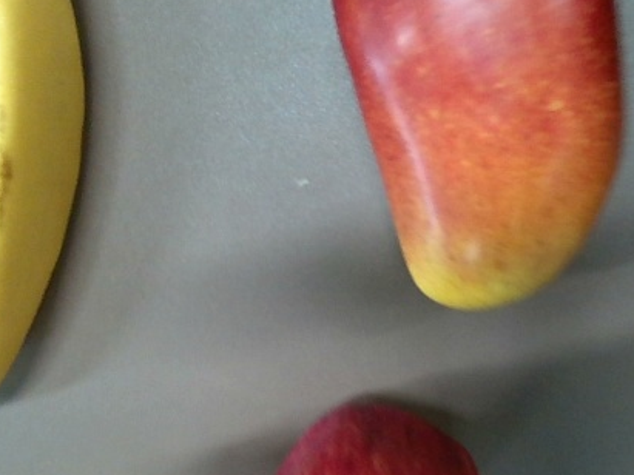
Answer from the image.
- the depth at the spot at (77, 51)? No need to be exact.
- 19 centimeters from the camera.
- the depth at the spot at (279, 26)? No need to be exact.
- 18 centimeters from the camera.
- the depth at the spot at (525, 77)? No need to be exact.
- 12 centimeters from the camera.
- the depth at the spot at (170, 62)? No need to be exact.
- 19 centimeters from the camera.
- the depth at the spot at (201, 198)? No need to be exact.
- 19 centimeters from the camera.
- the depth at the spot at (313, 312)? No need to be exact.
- 19 centimeters from the camera.
